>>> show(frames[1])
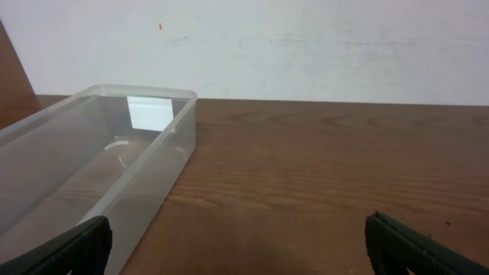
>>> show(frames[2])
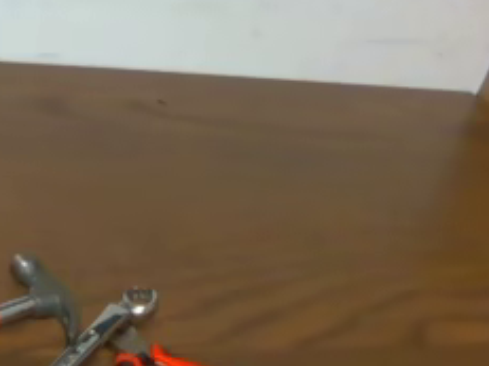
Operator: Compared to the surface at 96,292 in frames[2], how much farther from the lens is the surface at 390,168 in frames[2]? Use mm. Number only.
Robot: 215
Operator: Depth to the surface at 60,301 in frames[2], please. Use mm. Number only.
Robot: 339
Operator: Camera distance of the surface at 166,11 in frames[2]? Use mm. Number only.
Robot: 601
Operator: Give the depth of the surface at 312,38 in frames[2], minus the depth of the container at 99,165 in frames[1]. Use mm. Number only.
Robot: 284
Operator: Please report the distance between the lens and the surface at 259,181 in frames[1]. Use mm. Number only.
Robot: 361
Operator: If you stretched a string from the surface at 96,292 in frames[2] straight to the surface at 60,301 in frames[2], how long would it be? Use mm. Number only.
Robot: 28
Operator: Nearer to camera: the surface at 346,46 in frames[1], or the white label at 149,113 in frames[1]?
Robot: white label at 149,113 in frames[1]
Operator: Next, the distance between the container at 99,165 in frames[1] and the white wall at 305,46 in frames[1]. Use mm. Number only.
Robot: 460
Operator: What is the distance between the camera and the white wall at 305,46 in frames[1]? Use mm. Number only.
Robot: 540
